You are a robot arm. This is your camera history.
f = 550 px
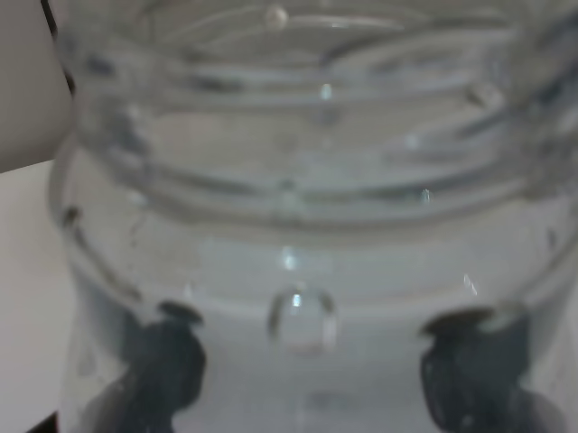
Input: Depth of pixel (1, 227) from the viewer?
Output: 22.9 cm from the camera.
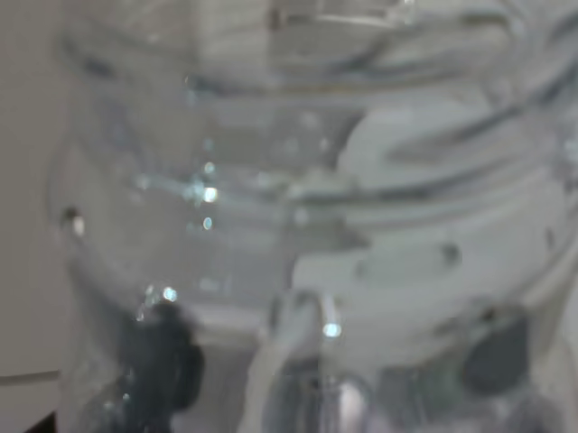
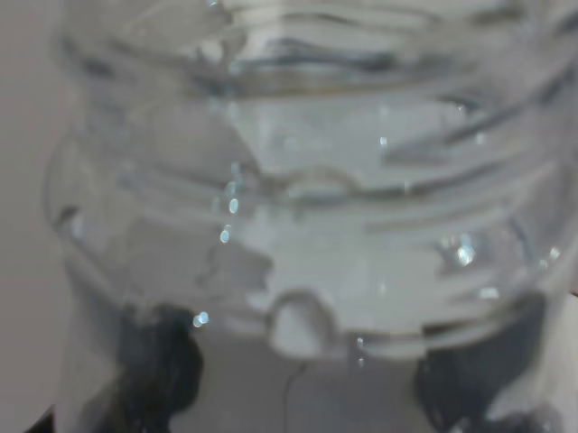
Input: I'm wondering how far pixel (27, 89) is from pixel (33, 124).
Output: Just about 1.8 cm.
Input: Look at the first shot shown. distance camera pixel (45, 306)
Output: About 19.0 cm from the camera.
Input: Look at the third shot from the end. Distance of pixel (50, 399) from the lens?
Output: It's roughly 15.8 cm from the lens.
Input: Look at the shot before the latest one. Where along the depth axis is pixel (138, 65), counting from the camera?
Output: It's 29.6 cm away.
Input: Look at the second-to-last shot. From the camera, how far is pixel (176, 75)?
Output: The camera is 29.8 cm from pixel (176, 75).
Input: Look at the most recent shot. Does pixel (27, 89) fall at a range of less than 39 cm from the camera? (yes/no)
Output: yes
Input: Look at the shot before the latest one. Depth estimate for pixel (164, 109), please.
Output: Around 29.6 cm.
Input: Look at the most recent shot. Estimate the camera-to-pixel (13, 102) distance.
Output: Its depth is about 25.2 cm.
